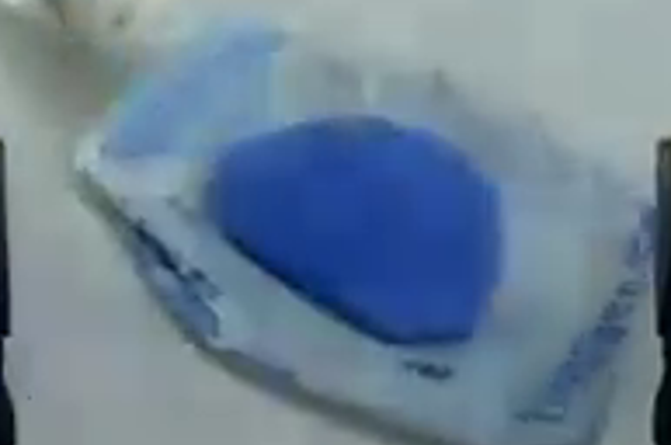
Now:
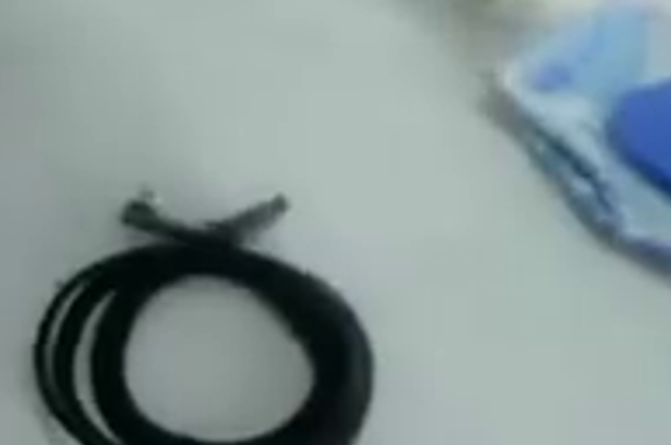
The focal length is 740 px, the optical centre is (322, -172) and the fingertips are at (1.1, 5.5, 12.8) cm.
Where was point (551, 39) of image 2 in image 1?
[136, 96]
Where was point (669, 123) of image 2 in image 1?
[280, 185]
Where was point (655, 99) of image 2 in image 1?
[264, 154]
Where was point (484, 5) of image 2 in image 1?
[89, 59]
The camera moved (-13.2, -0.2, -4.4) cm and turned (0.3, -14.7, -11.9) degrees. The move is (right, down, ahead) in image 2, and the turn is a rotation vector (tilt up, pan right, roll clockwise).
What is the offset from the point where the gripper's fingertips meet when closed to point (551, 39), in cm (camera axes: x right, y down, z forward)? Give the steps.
Same point in image 1: (136, 96)
Lens distortion: too large to triangulate
Depth ≈ 33.0 cm
Right of the camera ≈ 10.9 cm
Down from the camera ≈ 10.1 cm
From the fingertips = (right, down, depth) - fingertips = (10.9, 10.1, 33.0) - (1.1, 5.5, 12.8) = (9.8, 4.6, 20.2) cm
Between the fingers? no
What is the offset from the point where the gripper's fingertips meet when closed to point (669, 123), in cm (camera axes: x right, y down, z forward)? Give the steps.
Same point in image 1: (280, 185)
Lens distortion: too large to triangulate
Depth ≈ 28.0 cm
Right of the camera ≈ 15.2 cm
Down from the camera ≈ 13.0 cm
From the fingertips = (right, down, depth) - fingertips = (15.2, 13.0, 28.0) - (1.1, 5.5, 12.8) = (14.1, 7.5, 15.2) cm
Between the fingers? no
